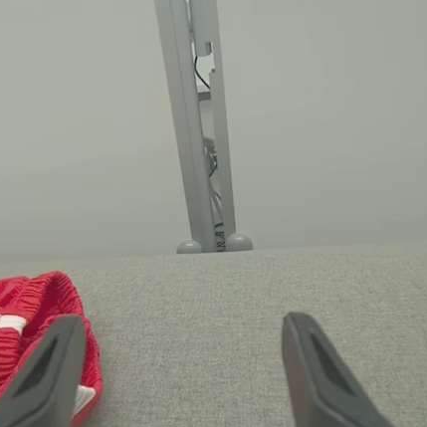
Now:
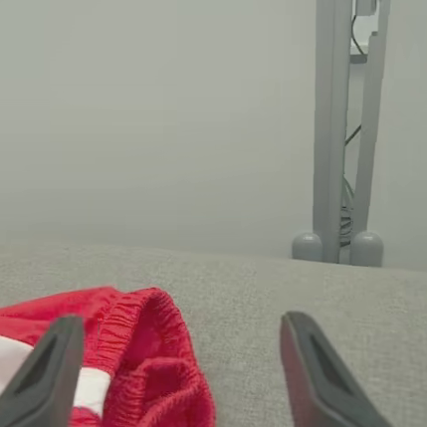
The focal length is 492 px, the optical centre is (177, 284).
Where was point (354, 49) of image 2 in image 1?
[201, 86]
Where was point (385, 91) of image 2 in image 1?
[229, 116]
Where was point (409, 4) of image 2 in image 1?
[236, 46]
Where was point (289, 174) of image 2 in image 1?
[164, 192]
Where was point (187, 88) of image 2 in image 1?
[66, 126]
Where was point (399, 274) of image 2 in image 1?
[243, 250]
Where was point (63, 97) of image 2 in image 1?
out of view
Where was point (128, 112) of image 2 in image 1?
[15, 152]
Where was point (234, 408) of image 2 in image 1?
[116, 353]
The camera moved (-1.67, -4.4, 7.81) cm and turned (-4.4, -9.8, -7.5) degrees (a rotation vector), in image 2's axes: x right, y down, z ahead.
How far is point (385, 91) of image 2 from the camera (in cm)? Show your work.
Match in image 1: (229, 116)
Lens distortion: small
Corrected for the turn = (229, 116) rotated by (4.4, 9.8, 7.5) degrees = (345, 80)
Disparity in x = 345 - 385 = -40 px
Pixels from centre = 345 - 177 = 168 px
Depth = (focal length * move right - pixels from centre * move ahead) / disparity = (492 * (-1.67) - 168 * 7.81) / (-40) = (-821.64 - 1312.08) / (-40) = -2133.72 / (-40) = 53.3 cm
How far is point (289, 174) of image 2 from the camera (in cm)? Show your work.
Match in image 1: (164, 192)
Lens distortion: small
Corrected for the turn = (164, 192) rotated by (4.4, 9.8, 7.5) degrees = (264, 156)
Disparity in x = 264 - 289 = -25 px
Pixels from centre = 264 - 177 = 87 px
Depth = (focal length * move right - pixels from centre * move ahead) / disparity = (492 * (-1.67) - 87 * 7.81) / (-25) = (-821.64 - 679.47) / (-25) = -1501.11 / (-25) = 60.0 cm
